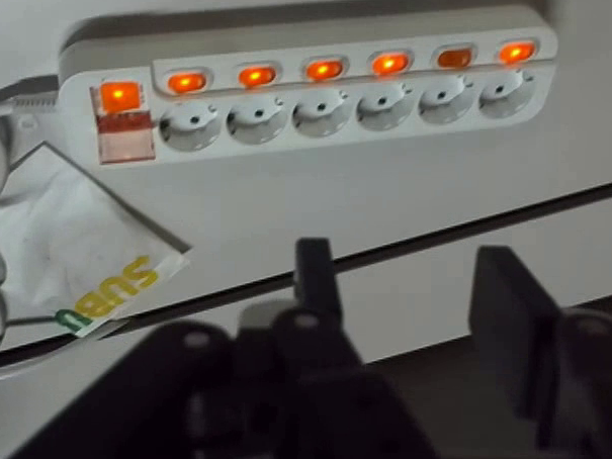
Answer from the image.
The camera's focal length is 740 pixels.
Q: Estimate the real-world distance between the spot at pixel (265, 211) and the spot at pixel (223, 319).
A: Roughly 13.1 cm
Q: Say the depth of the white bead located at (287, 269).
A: This image doesn't seem to have a white bead in it.
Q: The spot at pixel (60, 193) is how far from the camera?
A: Roughly 51.0 cm
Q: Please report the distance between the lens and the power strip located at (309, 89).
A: Roughly 45.5 cm
